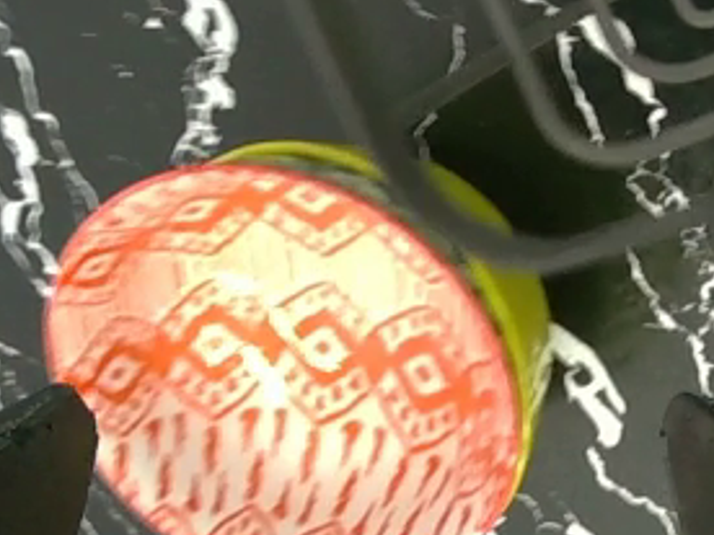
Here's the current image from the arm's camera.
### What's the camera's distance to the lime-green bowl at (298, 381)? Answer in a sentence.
The lime-green bowl at (298, 381) has a depth from the camera of 28.4 cm.

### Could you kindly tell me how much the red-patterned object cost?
I'm sorry, but I can't tell its price from the photo.

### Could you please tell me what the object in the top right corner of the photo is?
A dark wire rack

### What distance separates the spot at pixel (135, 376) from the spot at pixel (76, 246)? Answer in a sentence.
Measured point to point, the spot at pixel (135, 376) and the spot at pixel (76, 246) are 5.1 cm apart.

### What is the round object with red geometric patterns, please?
A patterned bowl or similar dish

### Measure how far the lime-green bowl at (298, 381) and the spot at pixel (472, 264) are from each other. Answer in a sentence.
The direct distance between the lime-green bowl at (298, 381) and the spot at pixel (472, 264) works out to 8.7 cm.

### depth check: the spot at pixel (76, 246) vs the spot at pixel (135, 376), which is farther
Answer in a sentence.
Ranking the spot at pixel (76, 246) and the spot at pixel (135, 376) by depth, the farther comes out as the spot at pixel (135, 376).

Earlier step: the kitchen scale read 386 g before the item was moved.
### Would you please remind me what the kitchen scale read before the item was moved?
386 g

